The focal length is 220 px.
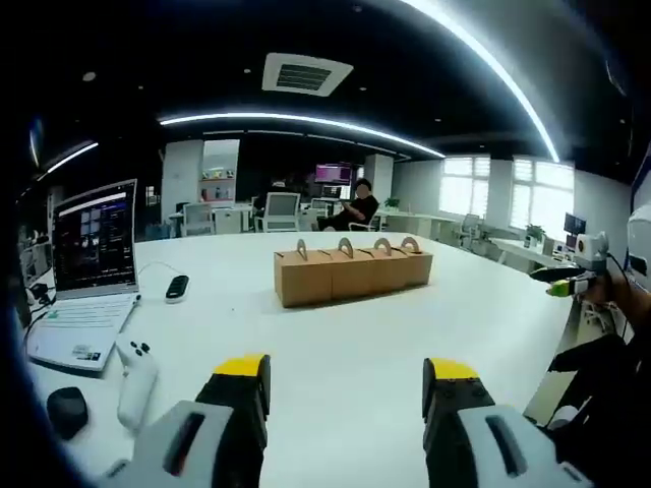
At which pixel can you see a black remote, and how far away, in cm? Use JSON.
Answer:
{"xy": [176, 288], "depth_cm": 36.8}

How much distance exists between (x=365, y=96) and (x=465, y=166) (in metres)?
3.470

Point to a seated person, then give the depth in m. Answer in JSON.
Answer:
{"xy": [354, 205], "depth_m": 2.793}

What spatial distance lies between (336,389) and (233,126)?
536.5cm

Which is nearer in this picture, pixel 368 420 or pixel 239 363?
pixel 239 363

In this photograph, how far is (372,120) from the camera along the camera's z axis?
3422 millimetres

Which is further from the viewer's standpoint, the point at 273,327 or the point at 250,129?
the point at 250,129

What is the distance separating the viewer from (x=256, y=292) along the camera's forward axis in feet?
1.418

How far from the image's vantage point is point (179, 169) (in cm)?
362.0

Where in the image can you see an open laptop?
[91,275]

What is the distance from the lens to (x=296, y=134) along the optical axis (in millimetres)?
4564

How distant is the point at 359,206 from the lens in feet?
9.096

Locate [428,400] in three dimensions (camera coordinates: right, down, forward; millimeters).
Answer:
(40, 65, 79)

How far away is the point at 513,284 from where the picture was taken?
23.07 inches

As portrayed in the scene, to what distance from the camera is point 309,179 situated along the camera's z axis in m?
5.357

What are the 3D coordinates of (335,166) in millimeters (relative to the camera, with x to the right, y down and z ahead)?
(-108, -1526, 3225)

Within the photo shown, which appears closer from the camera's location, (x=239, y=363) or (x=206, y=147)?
(x=239, y=363)

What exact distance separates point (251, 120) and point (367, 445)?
16.668 ft

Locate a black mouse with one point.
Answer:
(67, 409)

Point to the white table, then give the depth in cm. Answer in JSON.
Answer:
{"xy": [336, 346], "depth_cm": 29.4}

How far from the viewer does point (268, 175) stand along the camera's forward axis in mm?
4807

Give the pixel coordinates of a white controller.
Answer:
(134, 377)

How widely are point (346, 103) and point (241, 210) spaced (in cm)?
238.1
